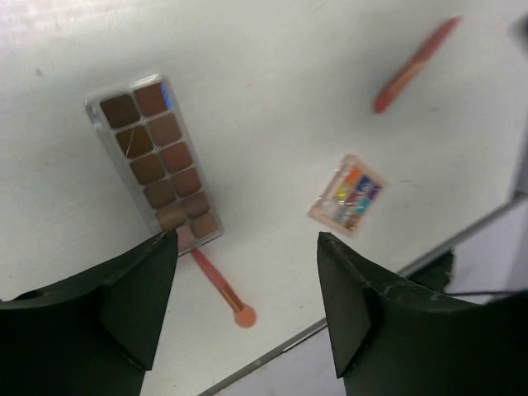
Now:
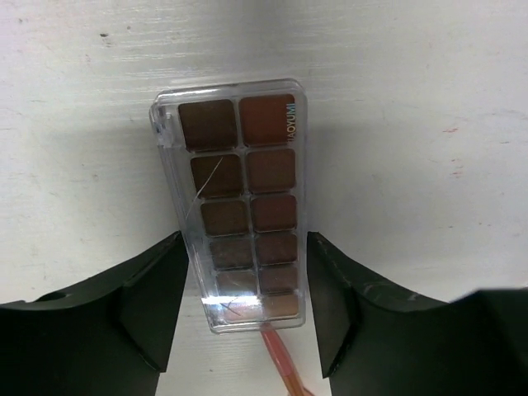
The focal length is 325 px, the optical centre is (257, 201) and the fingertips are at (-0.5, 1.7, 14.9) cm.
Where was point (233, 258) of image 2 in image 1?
[162, 197]
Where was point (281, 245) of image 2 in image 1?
[189, 178]
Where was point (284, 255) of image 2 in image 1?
[193, 185]
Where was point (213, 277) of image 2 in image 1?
[152, 214]
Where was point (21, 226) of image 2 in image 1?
out of view
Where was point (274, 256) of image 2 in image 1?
[187, 188]
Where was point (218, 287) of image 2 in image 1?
[157, 222]
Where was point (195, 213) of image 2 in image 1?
[128, 170]
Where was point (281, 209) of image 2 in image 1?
[179, 153]
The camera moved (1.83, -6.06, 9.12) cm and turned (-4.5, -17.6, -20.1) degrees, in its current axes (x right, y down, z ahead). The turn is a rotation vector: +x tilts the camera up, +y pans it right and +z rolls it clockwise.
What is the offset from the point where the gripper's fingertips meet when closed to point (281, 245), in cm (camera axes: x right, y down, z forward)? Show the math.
Match in image 1: (189, 178)
Lens distortion: small
With the camera's turn undone = (189, 178) rotated by (4.5, 17.6, 20.1) degrees = (304, 148)
Shift in y = 148 - 245 = -97 px
Pixels from centre = 148 - 201 = -53 px
Depth = (focal length · move down - pixels from centre · move ahead) / shift = (325 · (-6.06) - (-53) · 9.12) / (-97) = (-1969.5 - (-483.36)) / (-97) = -1486.14 / (-97) = 15.3 cm
Right of the camera = (x - centre x) · depth / focal length = (281 - 257) · 15.3 / 325 = 1.1 cm
Down from the camera = (y - centre y) · depth / focal length = (245 - 201) · 15.3 / 325 = 2.1 cm
From the fingertips = (right, down, depth) - fingertips = (1.1, 2.1, 15.3) - (-0.5, 1.7, 14.9) = (1.6, 0.4, 0.4) cm
Between the fingers? yes
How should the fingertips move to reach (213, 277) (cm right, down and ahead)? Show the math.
Match in image 1: (152, 214)
Lens distortion: small
With the camera's turn undone = (152, 214) rotated by (4.5, 17.6, 20.1) degrees = (259, 170)
Shift in y = 170 - 277 = -107 px
Pixels from centre = 170 - 201 = -31 px
Depth = (focal length · move down - pixels from centre · move ahead) / shift = (325 · (-6.06) - (-31) · 9.12) / (-107) = (-1969.5 - (-282.72)) / (-107) = -1686.78 / (-107) = 15.8 cm
Right of the camera = (x - centre x) · depth / focal length = (213 - 257) · 15.8 / 325 = -2.1 cm
Down from the camera = (y - centre y) · depth / focal length = (277 - 201) · 15.8 / 325 = 3.7 cm
From the fingertips = (right, down, depth) - fingertips = (-2.1, 3.7, 15.8) - (-0.5, 1.7, 14.9) = (-1.6, 2.0, 0.9) cm
Between the fingers? no
